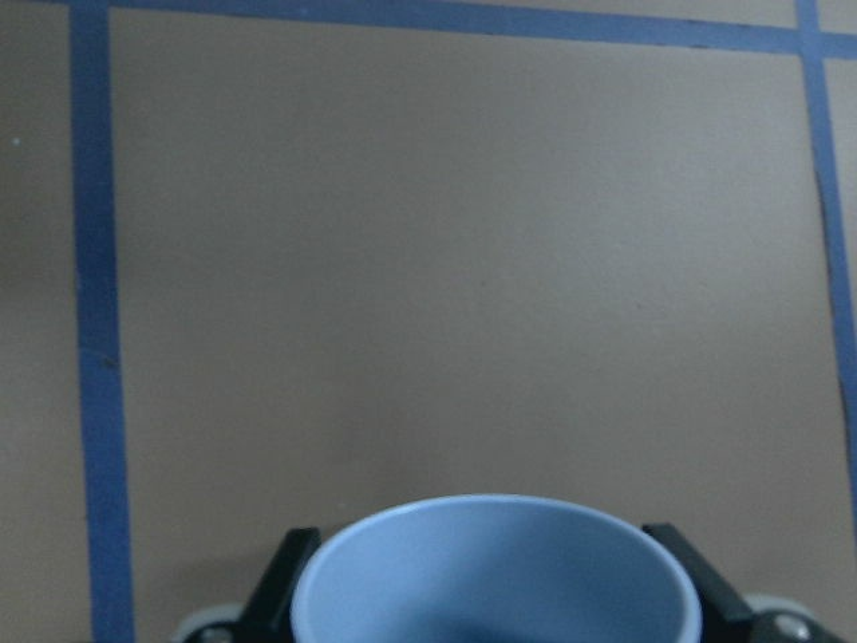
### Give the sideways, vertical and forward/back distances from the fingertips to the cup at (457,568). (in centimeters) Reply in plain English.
0.5 centimeters left, 0.5 centimeters down and 0.2 centimeters back, relative to the hand.

